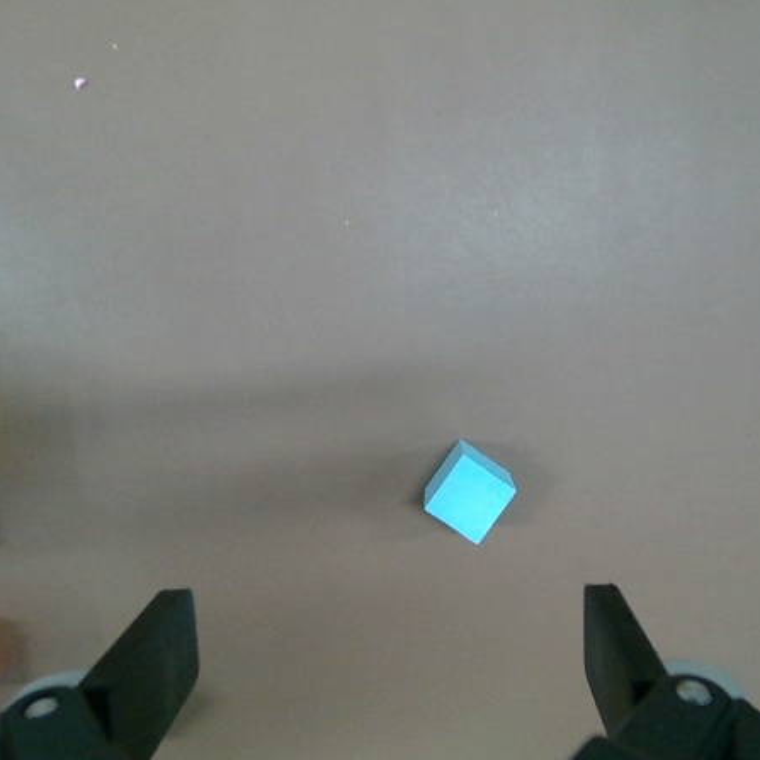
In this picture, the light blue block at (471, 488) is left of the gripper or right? Right
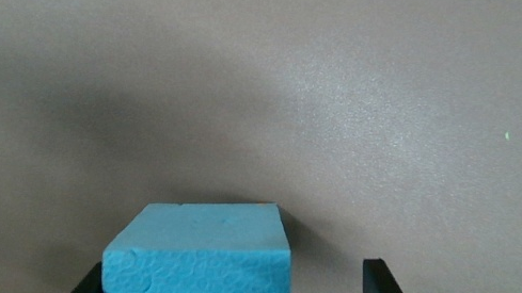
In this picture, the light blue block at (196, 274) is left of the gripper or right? Left
